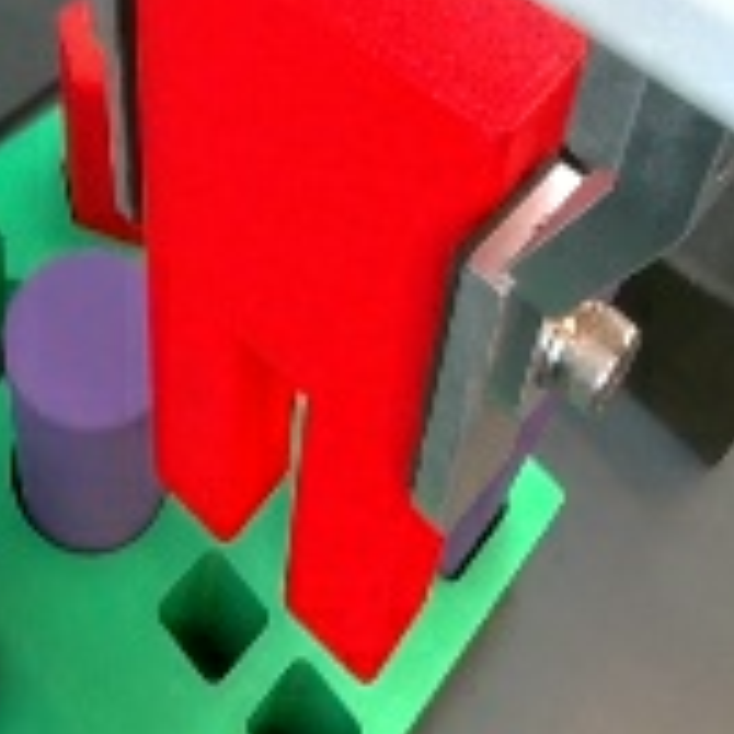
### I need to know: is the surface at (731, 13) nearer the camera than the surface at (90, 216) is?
Yes

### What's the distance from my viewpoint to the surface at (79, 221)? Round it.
~32 cm

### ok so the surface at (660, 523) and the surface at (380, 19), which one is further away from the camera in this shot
The surface at (660, 523)

